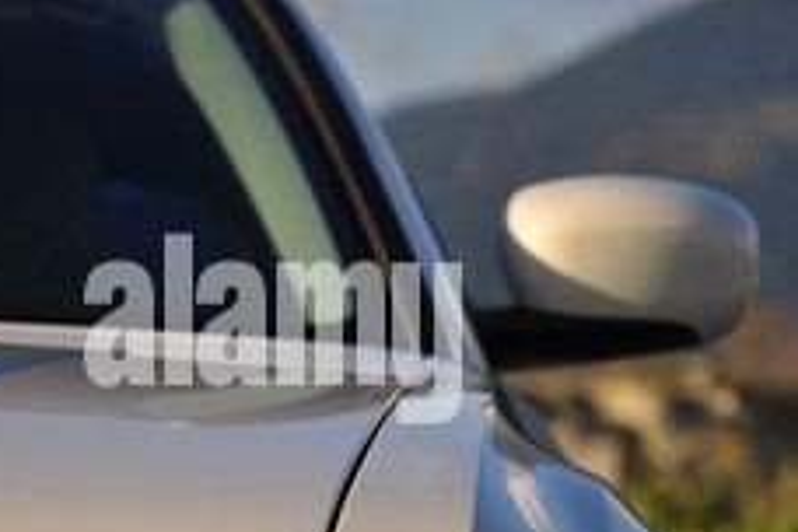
the white side mirror housing at (631, 253) tip-to-tip length: 0.22 m
estimated depth of the white side mirror housing at (631, 253): 3.10 m
